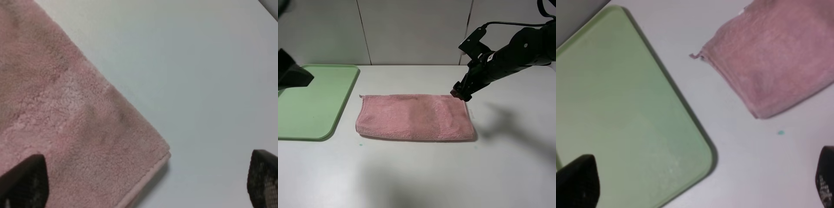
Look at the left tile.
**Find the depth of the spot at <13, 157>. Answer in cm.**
Approx. 19.2 centimeters.

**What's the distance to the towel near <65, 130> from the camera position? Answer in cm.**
Approx. 20.7 centimeters.

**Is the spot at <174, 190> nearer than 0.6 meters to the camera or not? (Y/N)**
Y.

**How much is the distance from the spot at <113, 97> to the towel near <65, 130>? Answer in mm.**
Approx. 49 millimeters.

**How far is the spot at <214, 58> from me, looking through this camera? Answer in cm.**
Approx. 31.6 centimeters.

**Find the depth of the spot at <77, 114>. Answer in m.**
Approx. 0.214 meters.

